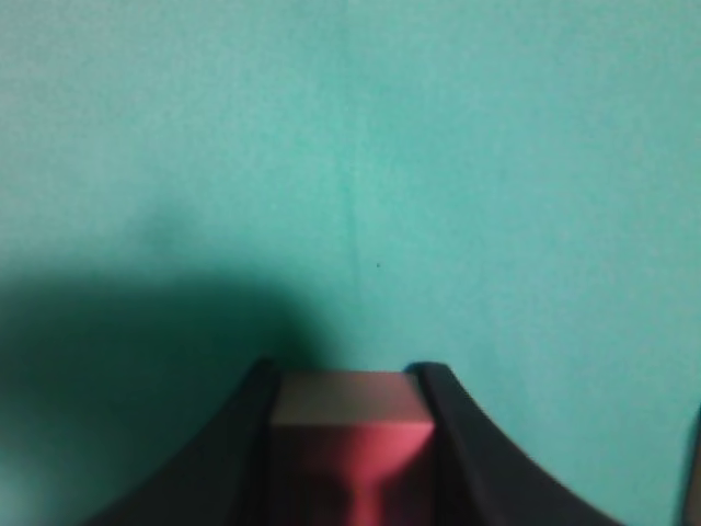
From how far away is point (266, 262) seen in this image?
121 millimetres

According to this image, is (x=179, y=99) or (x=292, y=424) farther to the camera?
(x=179, y=99)

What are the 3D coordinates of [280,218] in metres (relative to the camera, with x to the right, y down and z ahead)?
(-0.016, -0.006, 0.120)

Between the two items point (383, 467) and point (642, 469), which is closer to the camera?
point (383, 467)

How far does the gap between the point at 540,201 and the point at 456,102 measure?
29mm

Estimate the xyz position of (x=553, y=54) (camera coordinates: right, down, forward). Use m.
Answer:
(0.044, -0.041, 0.118)

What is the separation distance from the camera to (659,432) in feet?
0.413

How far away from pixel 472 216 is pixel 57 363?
0.326ft

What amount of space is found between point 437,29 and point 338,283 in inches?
2.35

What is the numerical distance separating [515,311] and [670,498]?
0.058 m

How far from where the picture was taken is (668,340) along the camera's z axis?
124 mm

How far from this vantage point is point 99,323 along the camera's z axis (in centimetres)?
12.2

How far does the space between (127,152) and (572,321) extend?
4.20 inches

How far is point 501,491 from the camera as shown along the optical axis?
0.236 feet

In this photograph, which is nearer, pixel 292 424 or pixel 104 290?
pixel 292 424

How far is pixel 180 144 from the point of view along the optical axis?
0.118 meters

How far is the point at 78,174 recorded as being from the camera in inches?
4.69

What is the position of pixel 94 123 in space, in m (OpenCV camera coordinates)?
(-0.056, -0.026, 0.118)

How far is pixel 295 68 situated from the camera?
11.7cm

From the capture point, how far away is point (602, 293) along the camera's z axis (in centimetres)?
12.3

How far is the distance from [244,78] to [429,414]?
3.10 inches
